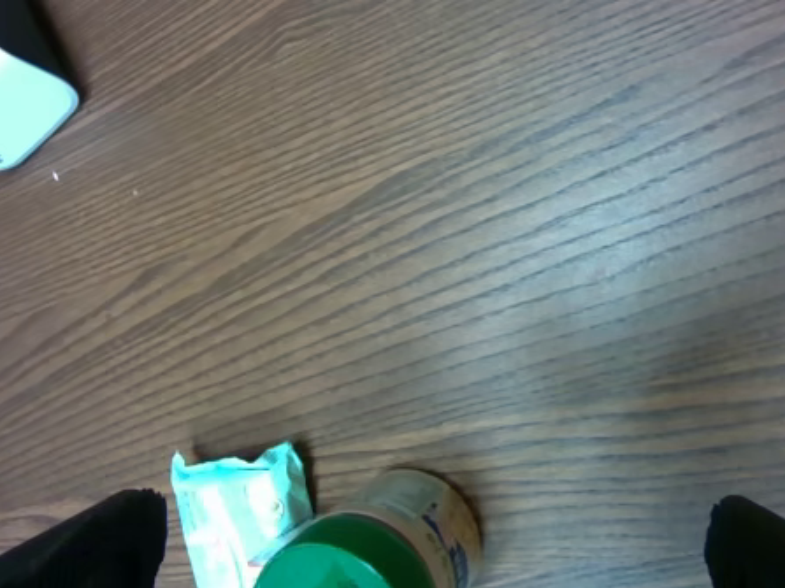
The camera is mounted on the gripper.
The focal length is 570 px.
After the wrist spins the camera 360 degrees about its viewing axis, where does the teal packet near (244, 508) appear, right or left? left
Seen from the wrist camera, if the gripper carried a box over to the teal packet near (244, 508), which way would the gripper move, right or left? left
